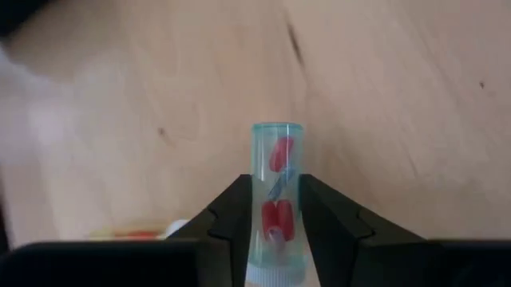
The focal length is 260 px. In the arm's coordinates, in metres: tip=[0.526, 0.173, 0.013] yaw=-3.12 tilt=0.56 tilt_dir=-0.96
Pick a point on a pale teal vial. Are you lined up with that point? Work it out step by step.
Pale teal vial: at (277, 171)
Where the gripper would land: (279, 187)
Offset right in the image ~ 0.000 m
Offset up in the image ~ 0.006 m
Image right, in the arm's axes = (cos(yaw), sin(yaw)) = (cos(-3.12), sin(-3.12)) = (-1.000, -0.022)
Image up, in the arm's axes = (-sin(yaw), cos(yaw)) = (0.022, -1.000)
Move = offset right * image right + offset up * image up = 0.000 * (-1.000, -0.022) + 0.006 * (0.022, -1.000) = (0.000, -0.006) m
Target = tip + move = (0.526, 0.173) + (0.000, -0.006) = (0.526, 0.167) m
Distance to move = sqrt(0.000**2 + (-0.006)**2) = 0.006 m
Lined up (within 0.02 m)? 0.006 < 0.02, so yes
